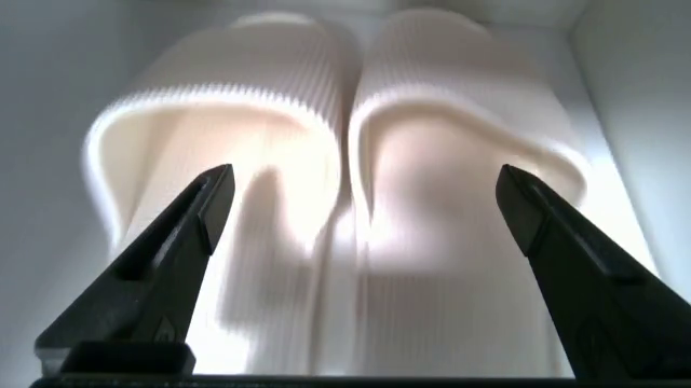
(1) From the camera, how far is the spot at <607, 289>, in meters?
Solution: ~0.075 m
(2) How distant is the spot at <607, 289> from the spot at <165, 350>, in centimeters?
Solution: ~8.8 cm
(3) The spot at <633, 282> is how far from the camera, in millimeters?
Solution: ~76 mm
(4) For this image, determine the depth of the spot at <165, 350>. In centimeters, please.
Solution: ~6.0 cm
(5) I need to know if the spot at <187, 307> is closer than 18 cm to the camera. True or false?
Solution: true
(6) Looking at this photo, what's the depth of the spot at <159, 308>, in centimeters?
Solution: ~7.4 cm
